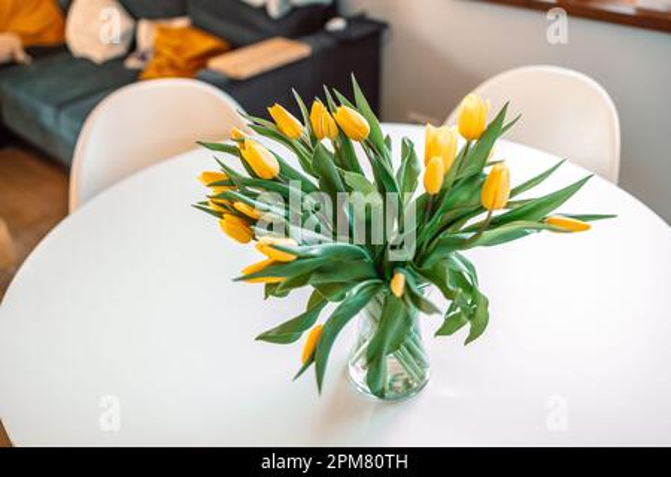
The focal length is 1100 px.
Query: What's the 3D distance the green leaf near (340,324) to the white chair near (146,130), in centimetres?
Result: ~93.1 cm
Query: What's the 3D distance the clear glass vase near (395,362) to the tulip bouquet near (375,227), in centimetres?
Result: ~20.5 cm
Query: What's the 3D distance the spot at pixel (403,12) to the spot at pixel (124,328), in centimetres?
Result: ~166.7 cm
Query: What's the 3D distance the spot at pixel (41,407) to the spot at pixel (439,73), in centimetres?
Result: ~179.2 cm
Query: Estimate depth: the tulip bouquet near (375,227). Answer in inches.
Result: ~55.5 in
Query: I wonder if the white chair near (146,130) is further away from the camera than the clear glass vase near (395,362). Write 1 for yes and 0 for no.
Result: 1
